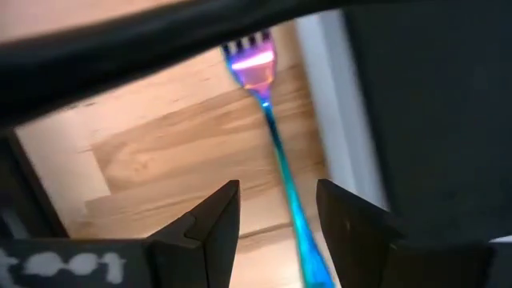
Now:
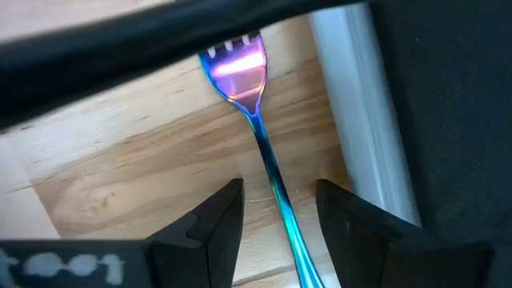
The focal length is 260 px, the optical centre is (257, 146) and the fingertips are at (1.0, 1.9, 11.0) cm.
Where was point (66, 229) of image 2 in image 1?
[115, 185]
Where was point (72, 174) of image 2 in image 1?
[122, 141]
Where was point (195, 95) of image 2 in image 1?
[219, 83]
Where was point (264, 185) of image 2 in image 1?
[270, 156]
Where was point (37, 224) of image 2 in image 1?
[92, 180]
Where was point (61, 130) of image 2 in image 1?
[116, 107]
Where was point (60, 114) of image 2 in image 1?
[116, 93]
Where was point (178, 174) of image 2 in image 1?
[205, 144]
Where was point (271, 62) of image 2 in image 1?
[278, 59]
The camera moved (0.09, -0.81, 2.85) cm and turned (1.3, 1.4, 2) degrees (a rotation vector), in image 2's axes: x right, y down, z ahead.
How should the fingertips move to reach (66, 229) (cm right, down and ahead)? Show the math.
Match in image 1: (115, 185)
Lens distortion: small
With the camera's turn undone = (115, 185) rotated by (-1.3, -1.4, -2) degrees = (108, 197)
Parallax in x = 108 − 66 = 42 px
Pixels from centre = 108 − 257 = -149 px
Depth = (focal length × move right − pixels from centre × move ahead) / parallax = (260 × 0.09 − (-149) × 2.85) / 42 = (23.4 − (-424.65)) / 42 = 448.05 / 42 = 10.7 cm
Right of the camera ≈ -8.0 cm
Down from the camera ≈ 3.5 cm
From the fingertips = (right, down, depth) − fingertips = (-8.0, 3.5, 10.7) − (1.0, 1.9, 11.0) = (-9.0, 1.6, -0.3) cm
If I closed now, would that point be between the fingertips? no
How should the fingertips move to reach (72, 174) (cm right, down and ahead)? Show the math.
Match in image 1: (122, 141)
Lens distortion: small
With the camera's turn undone = (122, 141) rotated by (-1.3, -1.4, -2) degrees = (114, 152)
Parallax in x = 114 − 72 = 42 px
Pixels from centre = 114 − 257 = -143 px
Depth = (focal length × move right − pixels from centre × move ahead) / parallax = (260 × 0.09 − (-143) × 2.85) / 42 = (23.4 − (-407.55)) / 42 = 430.95 / 42 = 10.3 cm
Right of the camera ≈ -7.5 cm
Down from the camera ≈ 1.1 cm
From the fingertips = (right, down, depth) − fingertips = (-7.5, 1.1, 10.3) − (1.0, 1.9, 11.0) = (-8.5, -0.8, -0.7) cm
If I closed now, would that point be between the fingertips? no
